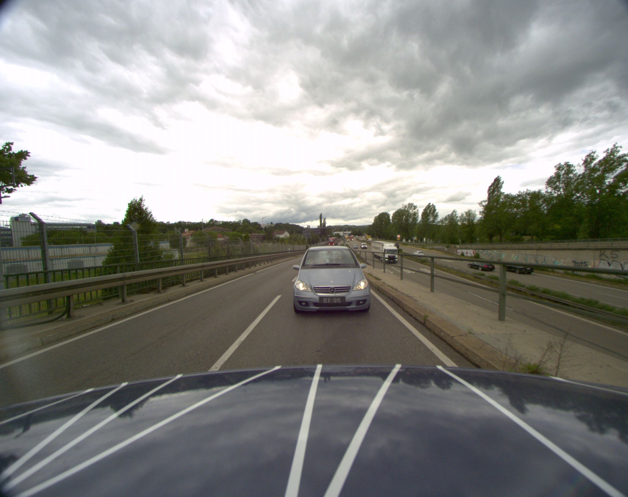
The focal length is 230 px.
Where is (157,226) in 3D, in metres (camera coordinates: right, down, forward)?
(-7.79, -1.10, 11.80)

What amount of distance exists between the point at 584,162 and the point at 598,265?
27.1m

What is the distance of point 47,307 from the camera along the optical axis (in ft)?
14.8

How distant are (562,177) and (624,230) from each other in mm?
13174

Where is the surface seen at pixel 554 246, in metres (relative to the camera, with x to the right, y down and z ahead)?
(42.92, -0.28, 40.58)

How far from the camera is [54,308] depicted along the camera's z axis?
17.6ft

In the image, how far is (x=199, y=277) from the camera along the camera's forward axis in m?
10.3

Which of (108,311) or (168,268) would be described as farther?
(168,268)

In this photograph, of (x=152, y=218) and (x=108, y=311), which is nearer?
(x=108, y=311)

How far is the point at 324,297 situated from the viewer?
4.80 metres

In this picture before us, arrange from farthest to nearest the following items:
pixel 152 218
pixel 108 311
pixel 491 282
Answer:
1. pixel 491 282
2. pixel 152 218
3. pixel 108 311

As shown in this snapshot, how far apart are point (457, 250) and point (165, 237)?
6776cm

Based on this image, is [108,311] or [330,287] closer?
[330,287]

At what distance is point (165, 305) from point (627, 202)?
215 feet

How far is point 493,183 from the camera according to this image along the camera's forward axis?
222ft

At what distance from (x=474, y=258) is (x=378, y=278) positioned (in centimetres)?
5217

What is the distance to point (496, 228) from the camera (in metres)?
58.3

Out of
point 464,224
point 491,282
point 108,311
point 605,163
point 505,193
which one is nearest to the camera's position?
point 108,311

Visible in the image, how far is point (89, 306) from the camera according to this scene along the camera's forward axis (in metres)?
6.03

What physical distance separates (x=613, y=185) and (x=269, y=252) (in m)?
54.6

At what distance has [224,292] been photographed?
9.20m

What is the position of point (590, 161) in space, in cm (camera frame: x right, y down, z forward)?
(5083, -1589, 4156)

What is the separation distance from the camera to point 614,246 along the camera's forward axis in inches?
1254
